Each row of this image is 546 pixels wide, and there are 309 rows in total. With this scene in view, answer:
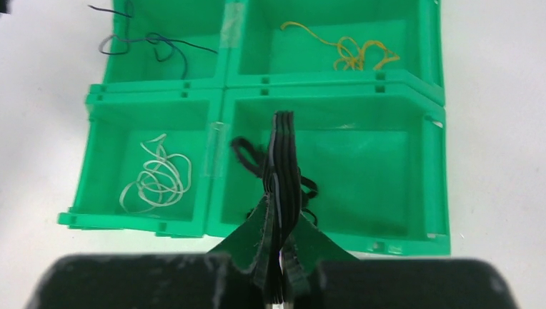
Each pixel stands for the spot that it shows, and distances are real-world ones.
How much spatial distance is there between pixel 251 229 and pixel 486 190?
0.251 meters

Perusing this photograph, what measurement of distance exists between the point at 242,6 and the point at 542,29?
0.914 feet

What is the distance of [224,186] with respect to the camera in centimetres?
23.5

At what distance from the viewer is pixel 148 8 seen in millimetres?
336

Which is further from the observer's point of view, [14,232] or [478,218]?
[14,232]

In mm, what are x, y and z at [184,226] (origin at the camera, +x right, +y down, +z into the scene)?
(-67, 55, 233)

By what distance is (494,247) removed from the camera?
0.246 meters

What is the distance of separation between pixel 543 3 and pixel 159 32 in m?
0.404

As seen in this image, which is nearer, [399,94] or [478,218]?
[399,94]

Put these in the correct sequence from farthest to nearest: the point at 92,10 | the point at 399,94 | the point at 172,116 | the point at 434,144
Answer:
the point at 92,10, the point at 172,116, the point at 434,144, the point at 399,94

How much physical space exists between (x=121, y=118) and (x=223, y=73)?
0.134 meters

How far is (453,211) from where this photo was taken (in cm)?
26.0

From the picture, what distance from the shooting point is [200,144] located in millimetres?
338

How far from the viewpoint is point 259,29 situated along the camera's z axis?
1.005ft

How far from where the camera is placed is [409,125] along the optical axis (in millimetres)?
270

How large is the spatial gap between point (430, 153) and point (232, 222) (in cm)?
16.6

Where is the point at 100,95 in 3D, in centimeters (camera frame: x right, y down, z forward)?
(-16.0, -5.4, 28.9)

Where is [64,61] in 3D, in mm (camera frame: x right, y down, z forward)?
(-288, -128, 433)

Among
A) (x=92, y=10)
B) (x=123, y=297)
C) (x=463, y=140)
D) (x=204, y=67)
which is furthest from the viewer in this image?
(x=92, y=10)

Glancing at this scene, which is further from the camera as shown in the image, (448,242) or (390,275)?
(448,242)

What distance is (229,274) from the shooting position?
0.035 metres

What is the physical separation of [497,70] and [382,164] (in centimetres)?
14.0

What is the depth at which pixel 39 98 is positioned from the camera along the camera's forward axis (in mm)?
427
